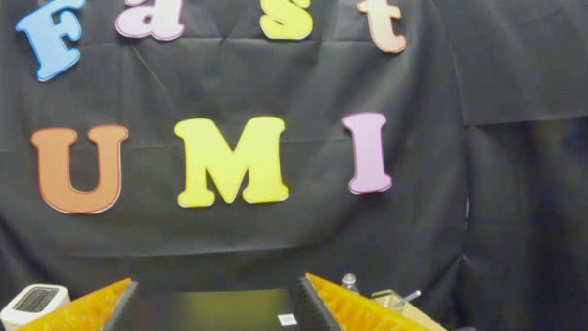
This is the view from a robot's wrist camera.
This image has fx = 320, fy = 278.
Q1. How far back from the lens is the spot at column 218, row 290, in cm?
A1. The camera is 92.7 cm from the spot at column 218, row 290.

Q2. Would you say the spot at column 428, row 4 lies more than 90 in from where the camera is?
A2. Nope

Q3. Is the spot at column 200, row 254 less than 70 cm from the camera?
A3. Nope

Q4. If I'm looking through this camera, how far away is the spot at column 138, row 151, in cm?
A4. The depth is 90.5 cm.

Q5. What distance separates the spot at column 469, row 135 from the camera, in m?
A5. Estimated at 1.251 m.

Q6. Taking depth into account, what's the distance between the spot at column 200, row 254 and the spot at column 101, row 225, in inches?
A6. About 12.9 in, straight-line.

